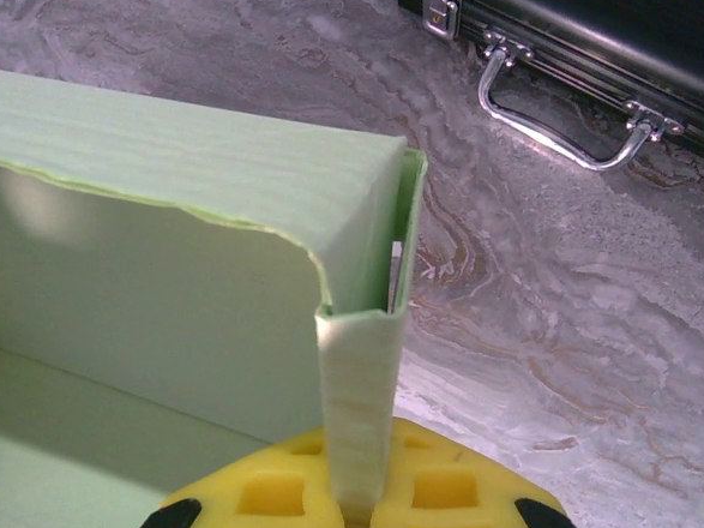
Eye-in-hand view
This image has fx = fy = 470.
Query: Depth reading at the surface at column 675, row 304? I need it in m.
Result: 0.269 meters
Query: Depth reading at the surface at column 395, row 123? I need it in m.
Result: 0.324 meters
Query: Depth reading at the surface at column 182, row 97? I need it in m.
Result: 0.358 meters
